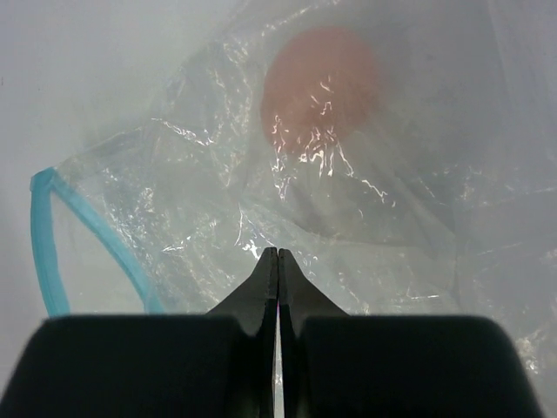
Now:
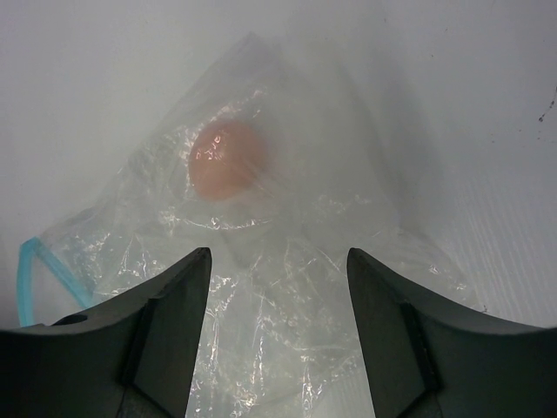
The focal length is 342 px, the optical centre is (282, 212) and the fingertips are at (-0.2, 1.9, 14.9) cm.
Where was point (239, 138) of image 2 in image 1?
[341, 54]
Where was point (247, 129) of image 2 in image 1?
[353, 38]
